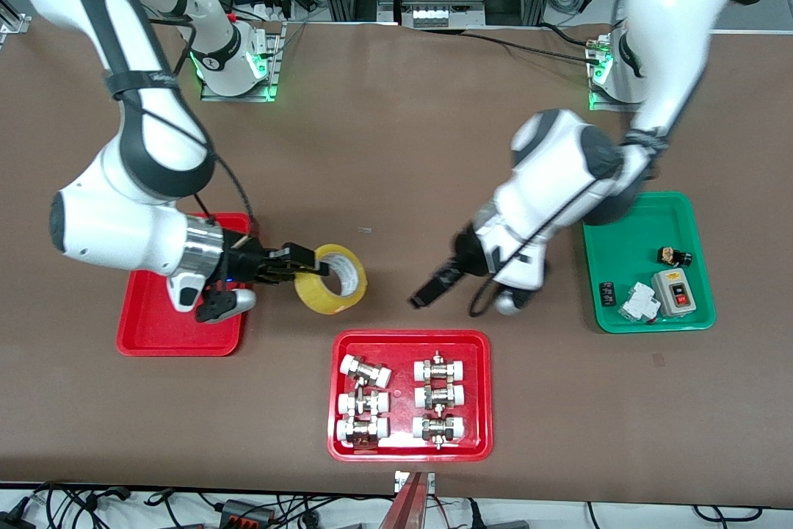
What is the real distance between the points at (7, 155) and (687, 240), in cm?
169.5
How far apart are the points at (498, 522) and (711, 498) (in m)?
0.428
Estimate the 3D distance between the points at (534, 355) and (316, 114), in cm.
81.9
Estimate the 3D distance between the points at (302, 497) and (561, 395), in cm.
57.3
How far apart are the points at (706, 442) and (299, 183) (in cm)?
107.9
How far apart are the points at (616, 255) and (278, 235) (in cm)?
79.9
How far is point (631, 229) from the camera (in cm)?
114.2
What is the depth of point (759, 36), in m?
1.337
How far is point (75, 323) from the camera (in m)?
1.075
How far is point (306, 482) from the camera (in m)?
0.965
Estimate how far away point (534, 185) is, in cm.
54.3
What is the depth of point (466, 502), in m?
0.953
